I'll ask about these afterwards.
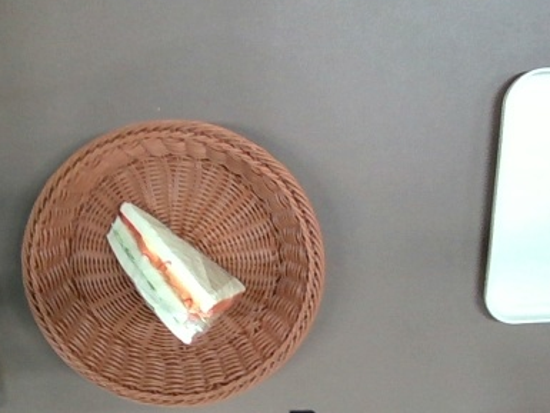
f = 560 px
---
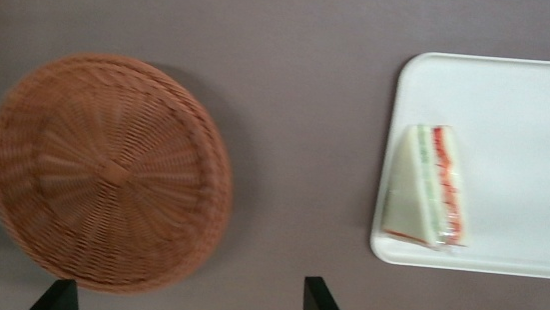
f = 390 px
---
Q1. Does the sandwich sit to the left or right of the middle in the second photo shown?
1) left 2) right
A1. 2

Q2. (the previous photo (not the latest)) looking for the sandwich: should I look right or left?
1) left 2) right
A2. 1

